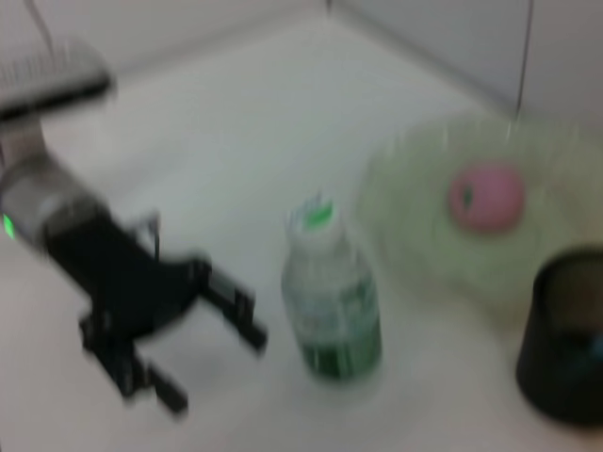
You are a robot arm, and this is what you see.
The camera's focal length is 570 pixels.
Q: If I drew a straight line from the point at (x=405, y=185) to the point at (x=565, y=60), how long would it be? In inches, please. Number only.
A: 7.0
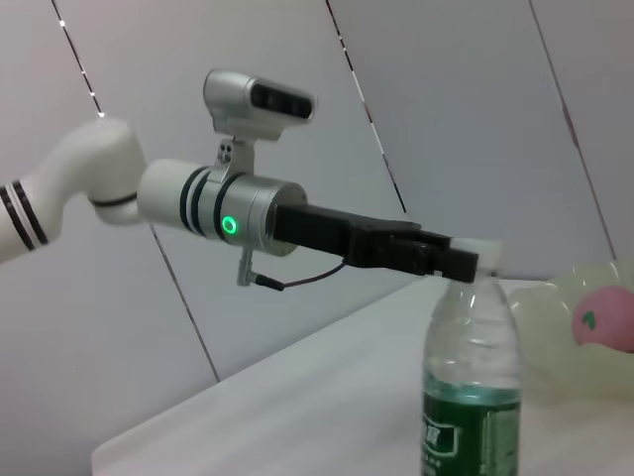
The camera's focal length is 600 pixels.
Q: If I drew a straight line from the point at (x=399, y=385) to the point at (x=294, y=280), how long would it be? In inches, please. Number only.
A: 15.0
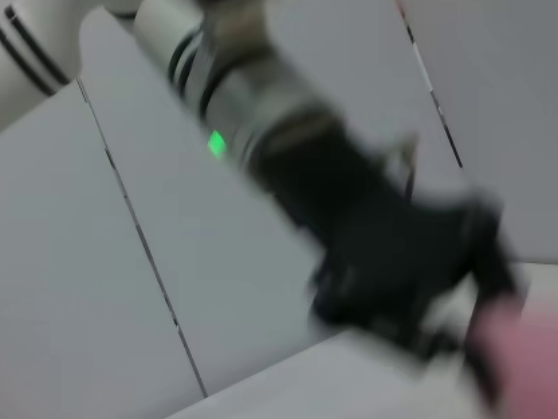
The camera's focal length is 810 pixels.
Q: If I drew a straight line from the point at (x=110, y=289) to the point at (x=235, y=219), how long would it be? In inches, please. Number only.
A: 6.7
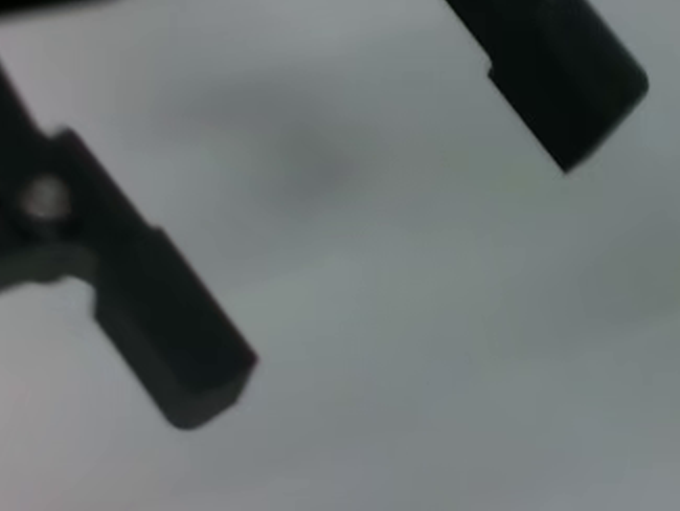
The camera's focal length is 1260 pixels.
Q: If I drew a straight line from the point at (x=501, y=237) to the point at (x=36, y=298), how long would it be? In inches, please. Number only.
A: 3.6
